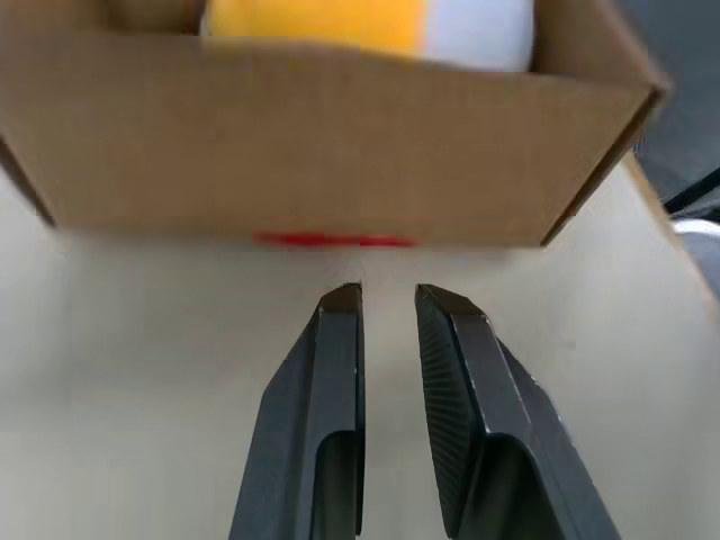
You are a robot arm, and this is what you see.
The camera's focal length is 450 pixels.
Q: closer to camera: pixel (x=667, y=249) or pixel (x=609, y=131)?
1. pixel (x=609, y=131)
2. pixel (x=667, y=249)
A: 1
Q: distance from camera to pixel (x=572, y=173)?
1. 8 cm
2. 13 cm
A: 2
Q: Compare pixel (x=469, y=347) with pixel (x=430, y=290): which one is closer to the camera?
1. pixel (x=469, y=347)
2. pixel (x=430, y=290)
A: 1
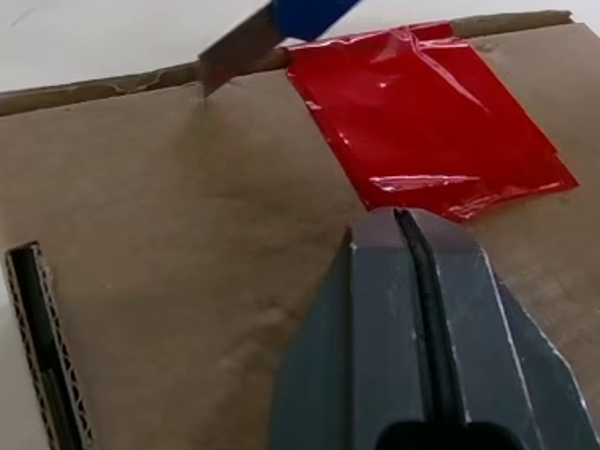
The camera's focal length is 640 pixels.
Q: closer to camera: pixel (x=59, y=420) or pixel (x=139, y=144)?
1. pixel (x=139, y=144)
2. pixel (x=59, y=420)
A: 2
Q: distance from camera to pixel (x=233, y=337)?
1. 6 cm
2. 10 cm
3. 15 cm
4. 4 cm
A: 2
Q: Compare pixel (x=277, y=311) with pixel (x=202, y=144): which one is closer to the camera?
1. pixel (x=202, y=144)
2. pixel (x=277, y=311)
A: 2
